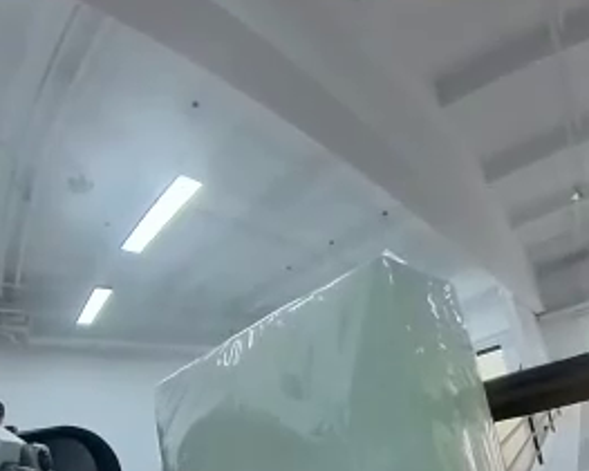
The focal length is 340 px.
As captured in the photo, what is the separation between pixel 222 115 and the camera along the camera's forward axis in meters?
3.41

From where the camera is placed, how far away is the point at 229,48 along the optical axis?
3.945 ft

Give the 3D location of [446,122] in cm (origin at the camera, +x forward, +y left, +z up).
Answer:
(346.4, -154.9, 129.9)

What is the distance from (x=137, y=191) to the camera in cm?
410.9

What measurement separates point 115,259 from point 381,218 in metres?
3.98

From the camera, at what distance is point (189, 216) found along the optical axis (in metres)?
4.70

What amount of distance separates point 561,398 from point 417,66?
3316 mm

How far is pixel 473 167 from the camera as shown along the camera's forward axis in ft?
13.11

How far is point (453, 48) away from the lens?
9.350 feet

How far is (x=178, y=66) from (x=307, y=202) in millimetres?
2399

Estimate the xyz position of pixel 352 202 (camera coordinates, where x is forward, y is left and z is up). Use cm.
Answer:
(484.7, -79.4, 47.0)

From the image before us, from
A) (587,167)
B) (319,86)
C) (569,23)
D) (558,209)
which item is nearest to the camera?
(319,86)

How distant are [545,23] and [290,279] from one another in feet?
18.09

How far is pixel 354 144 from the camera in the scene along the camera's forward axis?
1.65 meters

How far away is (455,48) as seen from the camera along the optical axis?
9.347ft

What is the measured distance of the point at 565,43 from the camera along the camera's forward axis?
244.4 cm

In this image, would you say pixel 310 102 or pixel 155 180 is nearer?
pixel 310 102

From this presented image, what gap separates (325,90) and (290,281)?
5.46 meters

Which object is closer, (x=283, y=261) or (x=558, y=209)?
(x=558, y=209)

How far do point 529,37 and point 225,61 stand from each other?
2974mm

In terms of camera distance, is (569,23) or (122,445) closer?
(569,23)

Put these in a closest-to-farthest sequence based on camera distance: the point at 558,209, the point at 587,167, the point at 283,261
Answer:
the point at 587,167, the point at 558,209, the point at 283,261

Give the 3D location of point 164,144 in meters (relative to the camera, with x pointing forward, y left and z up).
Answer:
(3.610, 1.308, 0.917)
